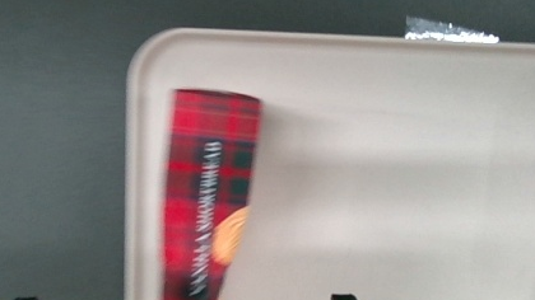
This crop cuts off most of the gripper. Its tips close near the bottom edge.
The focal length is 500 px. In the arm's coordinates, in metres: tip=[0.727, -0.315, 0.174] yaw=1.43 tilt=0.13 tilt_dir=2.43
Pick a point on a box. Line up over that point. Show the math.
Box: at (208, 224)
Where the gripper would land: (181, 252)
Error right in the picture ≈ 0.012 m
Error up in the picture ≈ 0.013 m
Picture right, in the arm's axes = (cos(yaw), sin(yaw)) = (cos(1.43), sin(1.43)) = (0.140, 0.990)
Picture up, in the arm's axes = (-sin(yaw), cos(yaw)) = (-0.990, 0.140)
Move = error right × picture right + error up × picture up = 0.012 × (0.140, 0.990) + 0.013 × (-0.990, 0.140) = (-0.011, 0.014) m
Goal = tip + move = (0.727, -0.315) + (-0.011, 0.014) = (0.716, -0.301) m
Length of the move = √((-0.011)² + 0.014²) = 0.018 m
Already lined up (within 0.02 m)? 0.018 < 0.02, so yes
